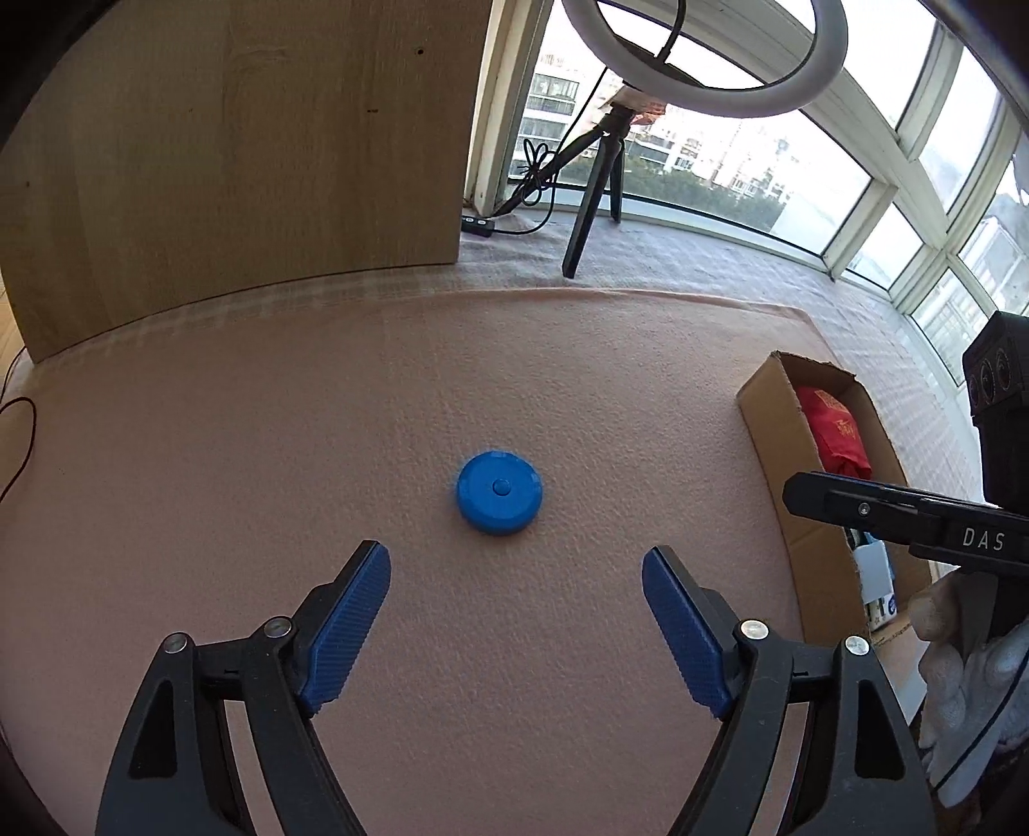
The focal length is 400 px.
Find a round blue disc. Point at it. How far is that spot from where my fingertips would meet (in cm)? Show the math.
Where the fingertips would meet: pixel (516, 541), depth: about 13.1 cm
Round blue disc: pixel (498, 486), depth: about 22.7 cm
Ahead = object depth - fingertip depth = 22.7 - 13.1 = 9.6 cm
Right of the fingertips: about -1.0 cm
Down from the fingertips: about -0.7 cm
Total distance = sqrt(ahead^2 + right^2 + down^2) = sqrt(9.6^2 + (-1.0)^2 + (-0.7)^2) = 9.7 cm
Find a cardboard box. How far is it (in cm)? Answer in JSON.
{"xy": [827, 582], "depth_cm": 20.8}
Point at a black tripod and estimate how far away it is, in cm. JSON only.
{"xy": [609, 166], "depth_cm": 33.1}
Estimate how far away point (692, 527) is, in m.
0.254
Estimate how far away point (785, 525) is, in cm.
26.2
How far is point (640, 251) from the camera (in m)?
0.456
